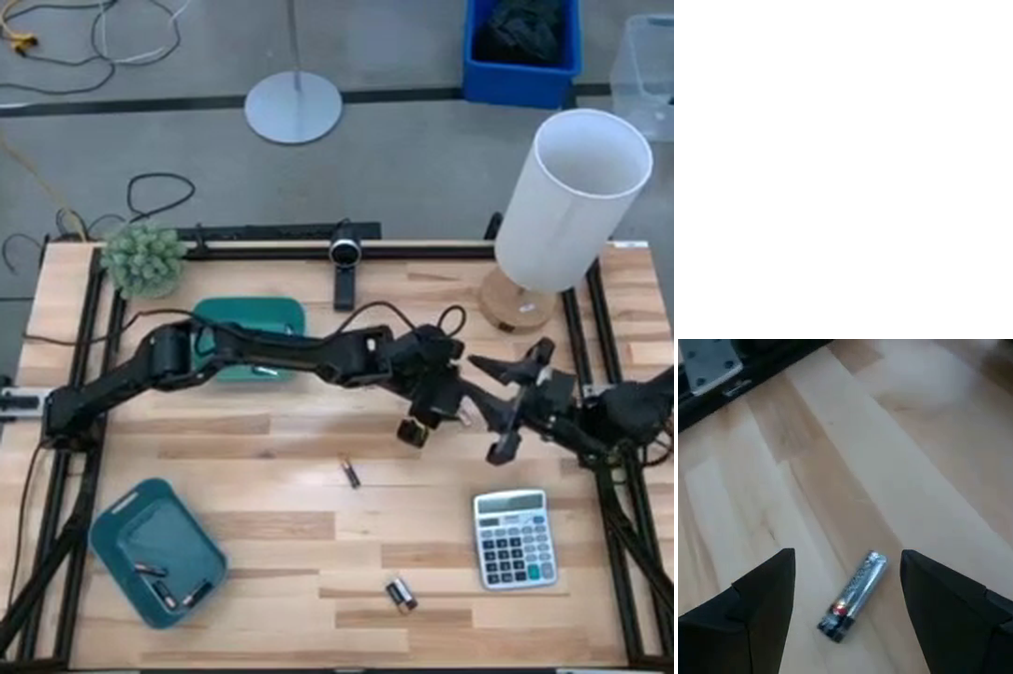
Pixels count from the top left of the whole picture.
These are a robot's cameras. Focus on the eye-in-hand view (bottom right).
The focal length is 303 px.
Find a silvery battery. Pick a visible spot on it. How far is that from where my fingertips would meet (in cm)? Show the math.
Where the fingertips would meet: pixel (849, 562), depth ≈ 11.0 cm
Silvery battery: pixel (854, 595), depth ≈ 15.5 cm
Forward = object depth - fingertip depth = 15.5 - 11.0 = 4.5 cm
Right of the fingertips ≈ 0.7 cm
Down from the fingertips ≈ 2.5 cm
Distance = sqrt(forward^2 + right^2 + down^2) = sqrt(4.5^2 + 0.7^2 + 2.5^2) = 5.2 cm
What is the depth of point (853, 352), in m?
0.26
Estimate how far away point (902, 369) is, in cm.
23.5
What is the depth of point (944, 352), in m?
0.23
